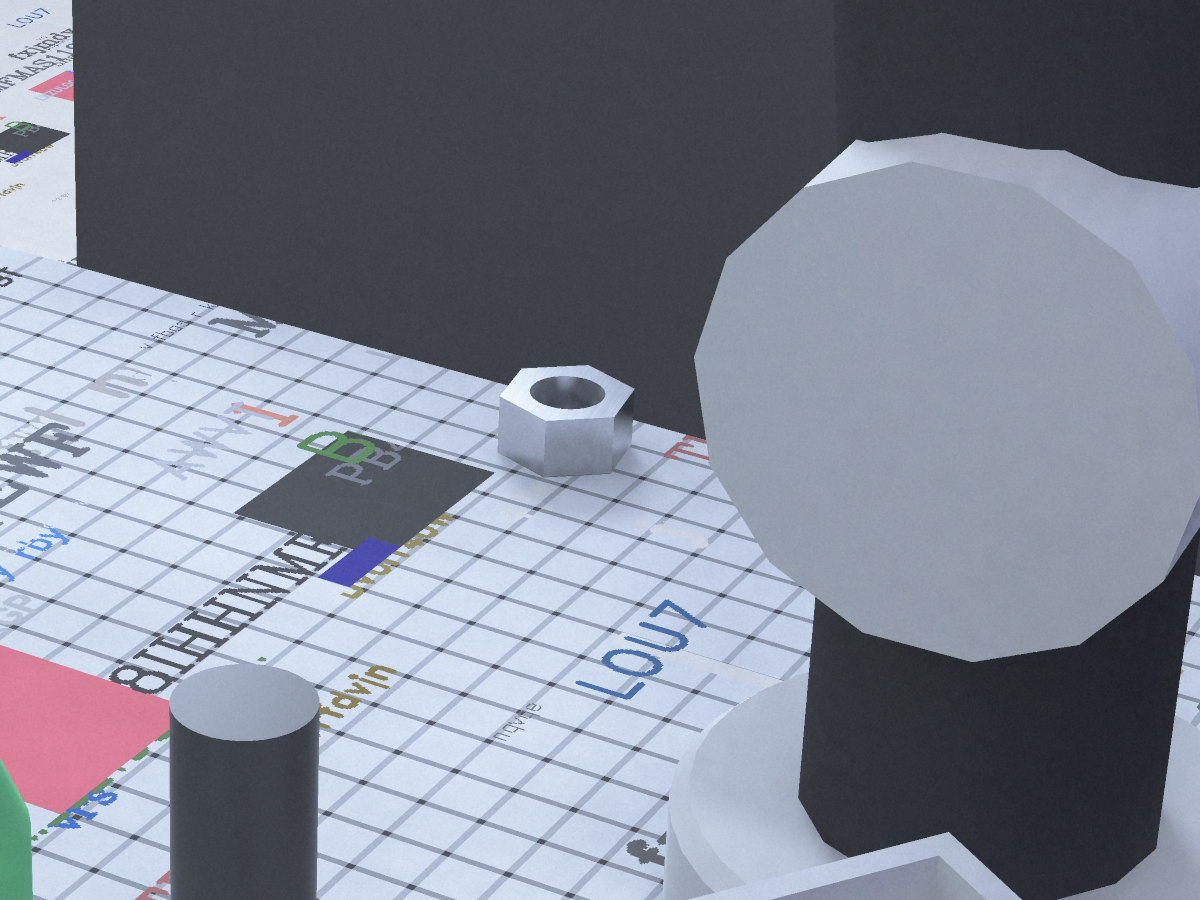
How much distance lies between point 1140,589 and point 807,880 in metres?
0.081

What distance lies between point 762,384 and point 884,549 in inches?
1.53

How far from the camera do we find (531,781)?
0.828 metres

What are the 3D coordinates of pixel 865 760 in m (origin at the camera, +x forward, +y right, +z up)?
(0.729, 0.053, -0.062)

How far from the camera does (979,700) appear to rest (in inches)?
27.89

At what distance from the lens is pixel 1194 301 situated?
2.142ft

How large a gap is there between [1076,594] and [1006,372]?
4.5 centimetres

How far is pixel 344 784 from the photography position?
82.3cm

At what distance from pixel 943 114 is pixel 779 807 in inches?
6.63

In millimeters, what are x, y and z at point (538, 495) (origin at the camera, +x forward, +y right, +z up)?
(954, -16, -12)

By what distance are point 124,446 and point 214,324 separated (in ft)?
0.266

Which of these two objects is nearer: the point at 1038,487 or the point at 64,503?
the point at 1038,487

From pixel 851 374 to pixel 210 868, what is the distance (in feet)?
0.529

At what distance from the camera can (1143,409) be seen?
0.650 meters

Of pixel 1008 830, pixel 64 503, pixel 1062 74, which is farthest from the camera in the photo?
pixel 64 503

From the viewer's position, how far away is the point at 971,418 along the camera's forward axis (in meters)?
0.665

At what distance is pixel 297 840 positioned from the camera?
71.4cm

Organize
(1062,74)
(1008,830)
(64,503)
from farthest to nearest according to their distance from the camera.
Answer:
(64,503) > (1008,830) > (1062,74)

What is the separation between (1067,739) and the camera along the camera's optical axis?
713mm

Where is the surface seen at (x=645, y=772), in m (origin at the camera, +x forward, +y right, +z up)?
(0.833, 0.010, -0.074)

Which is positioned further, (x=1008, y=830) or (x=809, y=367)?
(x=1008, y=830)

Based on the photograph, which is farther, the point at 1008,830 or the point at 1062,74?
the point at 1008,830

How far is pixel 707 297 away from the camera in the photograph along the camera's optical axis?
117.1cm
